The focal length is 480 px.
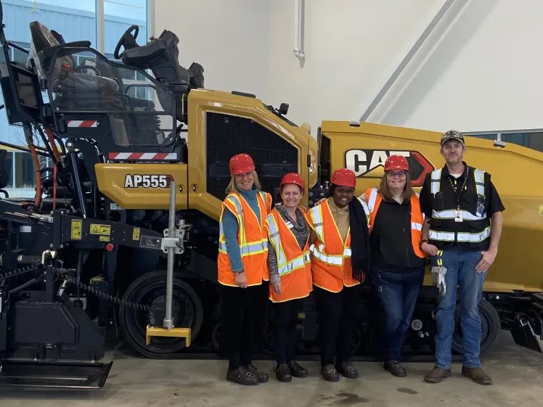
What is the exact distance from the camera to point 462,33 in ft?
24.5

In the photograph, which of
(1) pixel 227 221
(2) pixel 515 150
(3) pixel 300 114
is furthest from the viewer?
(3) pixel 300 114

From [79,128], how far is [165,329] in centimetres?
176

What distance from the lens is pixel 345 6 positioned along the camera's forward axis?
8.72 m

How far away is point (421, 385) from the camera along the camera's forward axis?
3.64 m

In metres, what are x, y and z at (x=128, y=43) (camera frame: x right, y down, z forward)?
(-1.30, -1.45, 4.41)

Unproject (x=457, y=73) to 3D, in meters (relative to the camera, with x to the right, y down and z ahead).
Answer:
(2.92, -2.04, 7.56)

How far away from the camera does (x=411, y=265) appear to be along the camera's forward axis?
3.57 meters

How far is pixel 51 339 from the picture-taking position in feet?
11.6

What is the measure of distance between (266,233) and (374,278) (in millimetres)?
923

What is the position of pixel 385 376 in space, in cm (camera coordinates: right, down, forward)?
(90, 137, 382)

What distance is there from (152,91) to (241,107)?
78 cm

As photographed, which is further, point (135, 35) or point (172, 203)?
point (135, 35)

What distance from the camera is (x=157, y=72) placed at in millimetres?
4146

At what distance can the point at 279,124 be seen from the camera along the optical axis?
390 cm

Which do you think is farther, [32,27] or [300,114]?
[300,114]

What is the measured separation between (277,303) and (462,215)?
1.50 meters

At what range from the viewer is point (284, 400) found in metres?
3.33

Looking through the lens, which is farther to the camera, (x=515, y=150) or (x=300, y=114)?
(x=300, y=114)

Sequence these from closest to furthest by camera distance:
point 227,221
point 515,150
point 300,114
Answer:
point 227,221 < point 515,150 < point 300,114

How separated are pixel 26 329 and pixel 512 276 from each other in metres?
3.87

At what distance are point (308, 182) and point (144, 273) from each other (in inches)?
67.7

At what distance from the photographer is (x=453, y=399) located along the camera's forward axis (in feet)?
11.1
